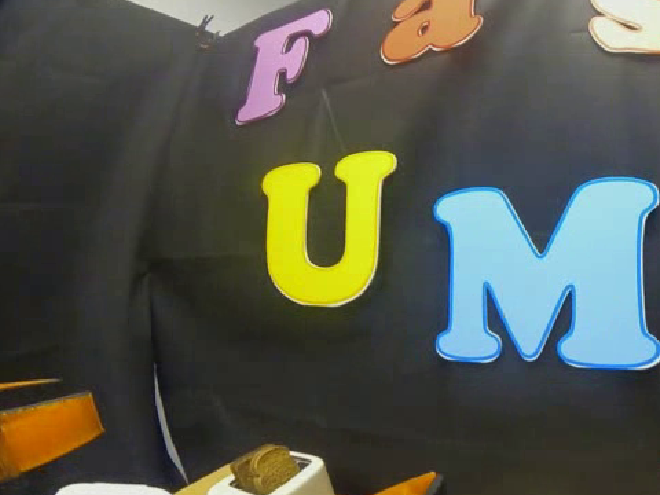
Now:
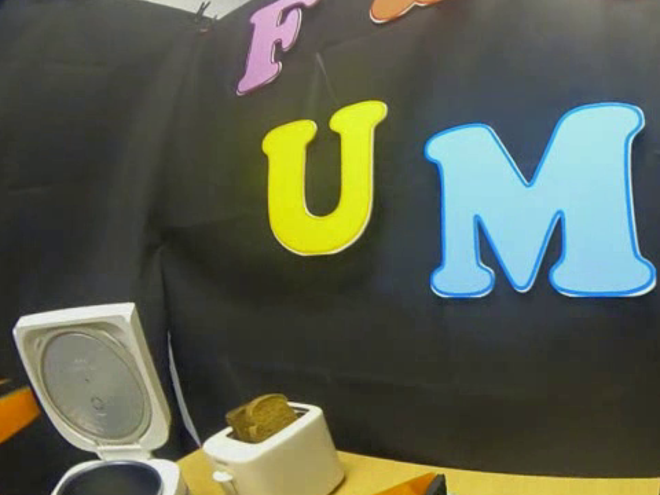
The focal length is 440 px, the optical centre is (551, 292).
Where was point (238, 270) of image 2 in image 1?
[232, 310]
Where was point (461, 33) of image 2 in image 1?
[476, 85]
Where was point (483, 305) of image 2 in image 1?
[488, 370]
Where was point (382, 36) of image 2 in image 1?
[393, 79]
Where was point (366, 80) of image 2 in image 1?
[374, 127]
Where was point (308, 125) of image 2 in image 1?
[312, 169]
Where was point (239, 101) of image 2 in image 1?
[239, 131]
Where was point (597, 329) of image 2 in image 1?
[601, 397]
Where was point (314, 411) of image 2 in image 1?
[316, 462]
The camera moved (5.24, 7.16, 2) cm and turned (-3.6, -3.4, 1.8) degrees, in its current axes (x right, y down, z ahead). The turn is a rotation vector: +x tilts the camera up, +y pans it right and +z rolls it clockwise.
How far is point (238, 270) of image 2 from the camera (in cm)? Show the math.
Same point in image 1: (232, 310)
Lens distortion: too large to triangulate
Depth ≈ 79.1 cm
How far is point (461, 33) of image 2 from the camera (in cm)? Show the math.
Same point in image 1: (476, 85)
Lens distortion: too large to triangulate
Depth ≈ 61.9 cm
